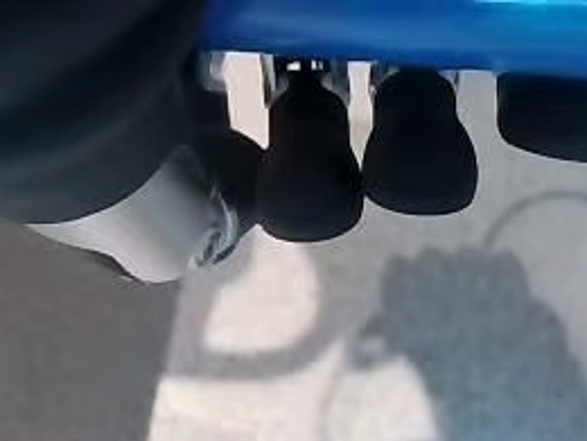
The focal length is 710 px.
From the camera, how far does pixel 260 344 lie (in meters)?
0.440

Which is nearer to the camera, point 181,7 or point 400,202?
point 181,7

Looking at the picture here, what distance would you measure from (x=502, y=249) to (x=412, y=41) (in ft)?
1.096

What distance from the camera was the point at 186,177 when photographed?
4.30 inches

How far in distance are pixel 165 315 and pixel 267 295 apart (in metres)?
0.064

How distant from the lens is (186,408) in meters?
0.448

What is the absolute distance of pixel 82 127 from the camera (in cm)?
7.5

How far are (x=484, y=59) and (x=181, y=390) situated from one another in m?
0.393

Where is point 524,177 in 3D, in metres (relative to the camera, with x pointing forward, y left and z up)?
(0.407, -0.134, 0.025)

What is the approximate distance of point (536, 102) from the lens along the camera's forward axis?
128 millimetres

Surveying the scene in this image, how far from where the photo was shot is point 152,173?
0.320 feet

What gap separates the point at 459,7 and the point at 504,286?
33.9 centimetres

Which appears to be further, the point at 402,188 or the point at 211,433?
the point at 211,433

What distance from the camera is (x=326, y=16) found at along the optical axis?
3.60 inches

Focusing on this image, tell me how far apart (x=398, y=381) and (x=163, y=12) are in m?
0.361

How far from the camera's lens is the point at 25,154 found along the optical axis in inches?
2.98

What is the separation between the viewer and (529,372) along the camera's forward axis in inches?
15.41

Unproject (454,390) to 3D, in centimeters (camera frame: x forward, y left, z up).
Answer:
(40.1, -9.1, -9.6)

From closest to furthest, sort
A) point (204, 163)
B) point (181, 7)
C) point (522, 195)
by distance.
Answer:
point (181, 7), point (204, 163), point (522, 195)

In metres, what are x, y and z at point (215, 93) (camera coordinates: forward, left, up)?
(0.122, 0.013, 0.021)

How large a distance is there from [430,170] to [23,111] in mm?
77

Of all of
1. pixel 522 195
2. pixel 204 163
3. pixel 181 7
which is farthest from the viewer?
pixel 522 195
